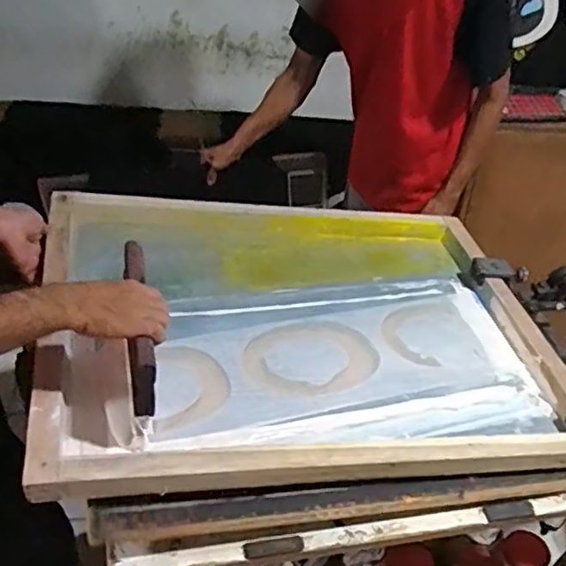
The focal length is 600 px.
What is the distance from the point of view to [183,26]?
2.194 meters

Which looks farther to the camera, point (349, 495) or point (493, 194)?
point (493, 194)

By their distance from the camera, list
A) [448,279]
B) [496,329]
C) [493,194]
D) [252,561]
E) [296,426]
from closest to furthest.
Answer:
[252,561]
[296,426]
[496,329]
[448,279]
[493,194]

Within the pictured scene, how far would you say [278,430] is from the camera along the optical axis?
0.881 metres

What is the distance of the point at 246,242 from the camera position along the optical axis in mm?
1255

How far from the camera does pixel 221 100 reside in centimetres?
238.2

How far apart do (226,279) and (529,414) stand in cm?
59.3

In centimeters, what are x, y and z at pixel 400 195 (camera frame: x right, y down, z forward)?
(32.4, -22.7, 172.0)

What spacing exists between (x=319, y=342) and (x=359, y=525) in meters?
0.342

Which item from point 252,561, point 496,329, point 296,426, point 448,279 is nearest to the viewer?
point 252,561

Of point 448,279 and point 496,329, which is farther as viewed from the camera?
point 448,279

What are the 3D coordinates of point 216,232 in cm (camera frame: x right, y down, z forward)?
(-13.4, -9.3, 125.5)

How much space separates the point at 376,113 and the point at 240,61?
0.811m

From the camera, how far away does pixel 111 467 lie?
0.747 m

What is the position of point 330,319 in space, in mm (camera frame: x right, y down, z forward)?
(89, 74, 1124)

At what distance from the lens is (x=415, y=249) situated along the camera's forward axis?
1.358 meters

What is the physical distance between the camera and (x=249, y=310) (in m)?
1.114

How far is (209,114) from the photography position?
2.334 metres

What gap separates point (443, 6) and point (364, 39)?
12.11 inches

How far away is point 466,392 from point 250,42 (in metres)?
1.661

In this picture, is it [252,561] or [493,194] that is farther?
[493,194]

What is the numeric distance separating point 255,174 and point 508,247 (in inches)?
36.38

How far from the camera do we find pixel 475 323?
3.852 feet
